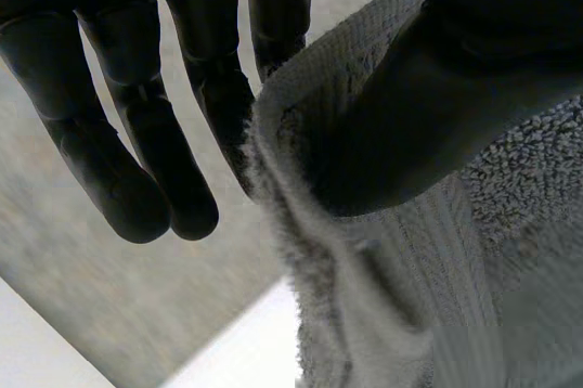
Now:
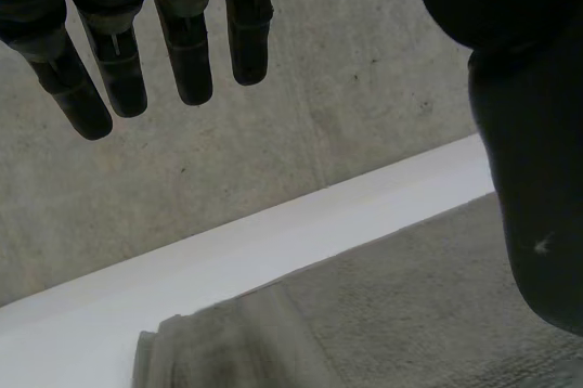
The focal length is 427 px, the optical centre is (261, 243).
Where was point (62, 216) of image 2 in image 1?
[174, 301]
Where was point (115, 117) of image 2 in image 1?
hidden
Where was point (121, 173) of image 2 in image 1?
[207, 248]
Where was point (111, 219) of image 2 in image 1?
[213, 288]
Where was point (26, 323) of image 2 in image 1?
out of view
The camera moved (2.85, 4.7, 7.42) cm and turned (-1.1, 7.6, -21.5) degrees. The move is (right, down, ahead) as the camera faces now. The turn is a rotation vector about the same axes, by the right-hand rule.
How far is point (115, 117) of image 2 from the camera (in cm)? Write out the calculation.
Same point in image 1: hidden, so can't triangulate
Estimated depth ~ 60.6 cm
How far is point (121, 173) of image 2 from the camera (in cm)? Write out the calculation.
Same point in image 1: (207, 248)
Lens distortion: small
Without the rotation = (207, 248) rotated by (1.1, -7.6, 21.5) degrees = (153, 209)
Disparity in y = 209 - 173 = 36 px
Pixels from centre = 209 - 243 = -34 px
Depth = (focal length * move down - pixels from centre * move ahead) / disparity = (427 * 4.7 - (-34) * 7.42) / 36 = (2006.9 - (-252.28)) / 36 = 2259.18 / 36 = 62.8 cm
